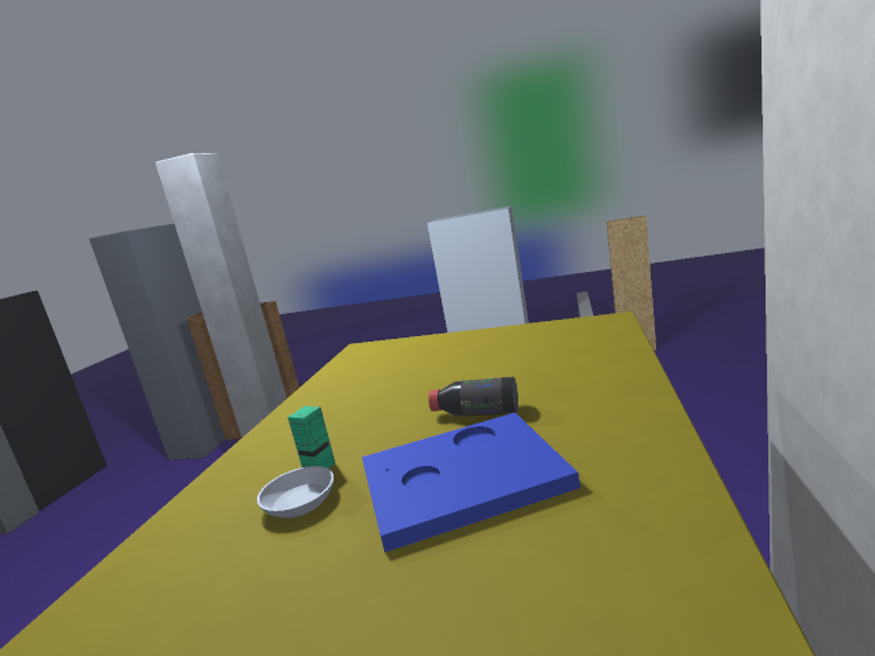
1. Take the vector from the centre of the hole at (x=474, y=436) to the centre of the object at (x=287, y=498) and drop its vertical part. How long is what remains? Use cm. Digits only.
21.4
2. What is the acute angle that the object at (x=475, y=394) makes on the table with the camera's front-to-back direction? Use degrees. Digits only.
73
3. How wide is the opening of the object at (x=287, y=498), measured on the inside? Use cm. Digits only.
8.1
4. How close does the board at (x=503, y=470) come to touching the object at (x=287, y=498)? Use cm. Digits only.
3.6
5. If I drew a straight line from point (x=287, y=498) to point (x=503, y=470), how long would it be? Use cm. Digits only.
25.3
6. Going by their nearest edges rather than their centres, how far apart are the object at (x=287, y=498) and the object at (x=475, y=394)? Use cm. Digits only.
17.2
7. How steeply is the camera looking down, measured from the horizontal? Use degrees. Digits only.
15
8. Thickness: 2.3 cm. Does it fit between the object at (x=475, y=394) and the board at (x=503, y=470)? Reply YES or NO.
NO
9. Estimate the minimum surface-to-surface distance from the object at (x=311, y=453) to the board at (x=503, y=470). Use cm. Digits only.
5.1
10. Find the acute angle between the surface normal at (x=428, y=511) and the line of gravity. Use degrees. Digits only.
1
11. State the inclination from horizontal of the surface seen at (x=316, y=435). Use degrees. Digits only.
89
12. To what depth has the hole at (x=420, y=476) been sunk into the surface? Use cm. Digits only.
0.7
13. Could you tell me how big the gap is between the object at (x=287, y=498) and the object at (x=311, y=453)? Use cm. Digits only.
0.6
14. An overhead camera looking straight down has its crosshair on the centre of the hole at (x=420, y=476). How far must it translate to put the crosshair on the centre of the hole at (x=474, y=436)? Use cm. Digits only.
9.4
